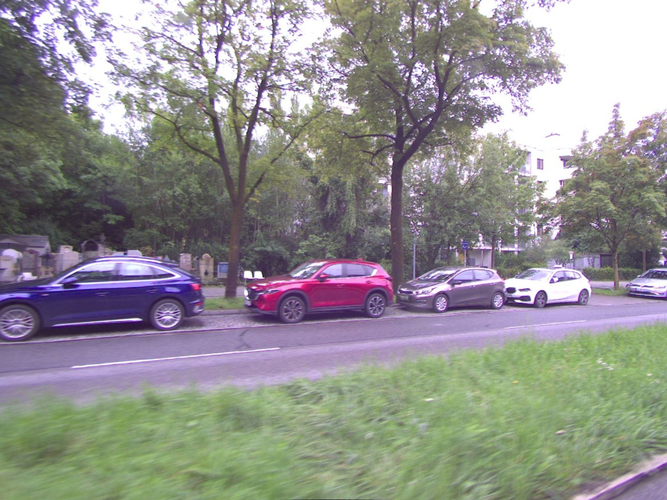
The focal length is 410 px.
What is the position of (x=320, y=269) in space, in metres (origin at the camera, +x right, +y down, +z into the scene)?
(-0.36, 0.51, 11.38)

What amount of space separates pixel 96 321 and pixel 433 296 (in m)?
9.51

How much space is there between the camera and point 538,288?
15539mm

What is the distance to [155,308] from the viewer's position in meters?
9.87

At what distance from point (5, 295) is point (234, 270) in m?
6.09

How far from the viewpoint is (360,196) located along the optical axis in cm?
2761

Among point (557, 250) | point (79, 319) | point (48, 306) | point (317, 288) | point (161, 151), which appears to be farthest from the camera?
point (557, 250)

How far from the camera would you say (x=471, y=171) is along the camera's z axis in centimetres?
2454

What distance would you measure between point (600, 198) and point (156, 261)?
21.1 m

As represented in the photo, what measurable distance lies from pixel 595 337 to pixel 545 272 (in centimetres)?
1136

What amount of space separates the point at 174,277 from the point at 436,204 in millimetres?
18152

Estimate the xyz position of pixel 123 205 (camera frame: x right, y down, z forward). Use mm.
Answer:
(-14171, -2892, 27823)

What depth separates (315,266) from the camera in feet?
37.3

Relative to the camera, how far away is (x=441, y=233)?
26017 millimetres

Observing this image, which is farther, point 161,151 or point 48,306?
point 161,151

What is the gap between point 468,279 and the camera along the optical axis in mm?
14037

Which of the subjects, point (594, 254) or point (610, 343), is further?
point (594, 254)

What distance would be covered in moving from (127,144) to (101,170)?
2.55m

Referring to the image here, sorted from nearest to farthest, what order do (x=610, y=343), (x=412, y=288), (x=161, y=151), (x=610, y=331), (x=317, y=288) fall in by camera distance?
(x=610, y=343), (x=610, y=331), (x=317, y=288), (x=412, y=288), (x=161, y=151)

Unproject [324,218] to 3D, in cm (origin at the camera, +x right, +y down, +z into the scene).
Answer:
(-66, -215, 2905)

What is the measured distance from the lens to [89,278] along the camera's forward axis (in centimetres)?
887

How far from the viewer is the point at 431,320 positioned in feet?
34.2

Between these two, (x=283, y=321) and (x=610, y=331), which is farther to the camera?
(x=283, y=321)
